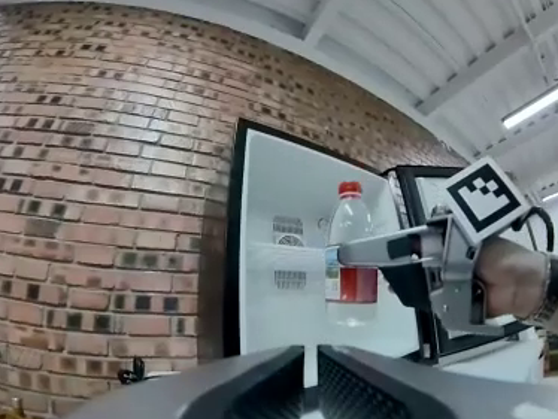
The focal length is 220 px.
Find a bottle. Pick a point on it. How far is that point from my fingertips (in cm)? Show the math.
Where the fingertips would meet: pixel (321, 338), depth ~ 11.0 cm
Bottle: pixel (349, 288), depth ~ 23.8 cm
Forward = object depth - fingertip depth = 23.8 - 11.0 = 12.8 cm
Right of the fingertips ~ 3.9 cm
Down from the fingertips ~ 0.4 cm
Distance = sqrt(forward**2 + right**2 + down**2) = sqrt(12.8**2 + 3.9**2 + 0.4**2) = 13.4 cm
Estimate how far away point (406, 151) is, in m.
1.534
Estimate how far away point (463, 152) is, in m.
2.492
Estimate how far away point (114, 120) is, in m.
0.592
